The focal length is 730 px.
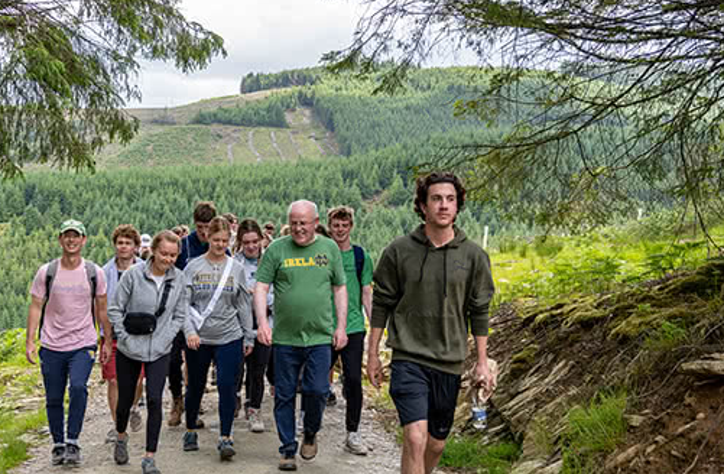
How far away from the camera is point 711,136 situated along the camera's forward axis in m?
6.58

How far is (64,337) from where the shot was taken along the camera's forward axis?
6188mm

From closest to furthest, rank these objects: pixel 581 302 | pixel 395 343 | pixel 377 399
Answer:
pixel 395 343 < pixel 581 302 < pixel 377 399

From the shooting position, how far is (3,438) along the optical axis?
7.62 m

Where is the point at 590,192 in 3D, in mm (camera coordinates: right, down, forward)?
(2048, -390, 6771)

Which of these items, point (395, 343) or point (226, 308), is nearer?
point (395, 343)

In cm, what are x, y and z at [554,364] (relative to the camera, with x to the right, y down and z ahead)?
(188, 127, 730)

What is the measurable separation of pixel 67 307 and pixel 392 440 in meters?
3.55

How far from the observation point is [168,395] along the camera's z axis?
10.1 meters

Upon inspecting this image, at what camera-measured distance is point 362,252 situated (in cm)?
705

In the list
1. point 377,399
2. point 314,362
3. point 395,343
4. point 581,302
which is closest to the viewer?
point 395,343

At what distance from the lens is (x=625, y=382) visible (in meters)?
5.86

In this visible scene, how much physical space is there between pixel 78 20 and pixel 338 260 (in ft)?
17.8

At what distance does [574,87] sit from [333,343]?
9.86 ft

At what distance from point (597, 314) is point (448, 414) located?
3.27m

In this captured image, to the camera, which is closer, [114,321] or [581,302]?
[114,321]

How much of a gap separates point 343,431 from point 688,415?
3.63 metres

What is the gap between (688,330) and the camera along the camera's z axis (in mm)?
5856

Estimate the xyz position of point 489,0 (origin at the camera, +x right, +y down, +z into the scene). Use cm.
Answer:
(97, -181, 577)

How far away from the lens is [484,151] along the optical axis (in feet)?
22.7

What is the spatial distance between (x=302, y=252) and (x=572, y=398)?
265cm

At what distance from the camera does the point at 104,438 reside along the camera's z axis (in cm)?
764
